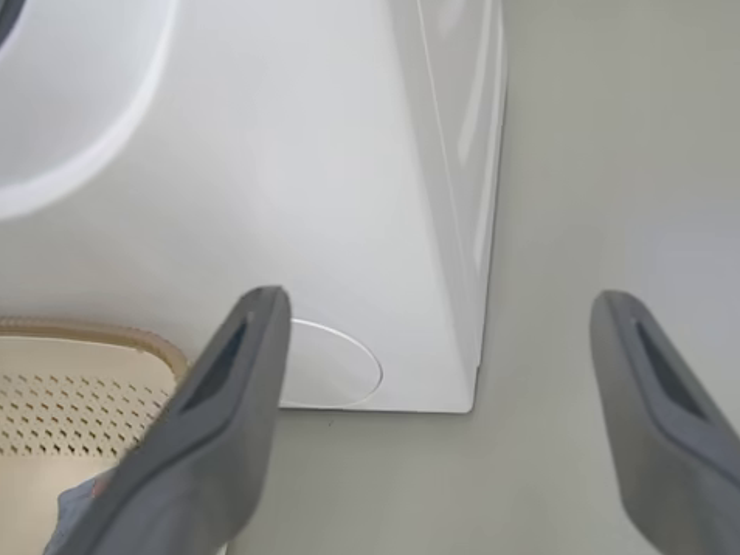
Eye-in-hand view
Relative to the camera, is the surface at (523, 327) nearer than the surface at (374, 93)? Return a boolean.

False

quick check: the surface at (176, 73) or the surface at (528, 461) closer to cam?

The surface at (176, 73)

From the camera's point of view, which is nearer: the surface at (542, 250) or the surface at (196, 62)?

The surface at (196, 62)

please estimate depth for the surface at (221, 42)

About 312 millimeters

Quick check: how far is the surface at (221, 42) from the surface at (374, 93)?

About 68 millimeters

The surface at (523, 327) from the surface at (176, 73), distance?

About 337 millimeters

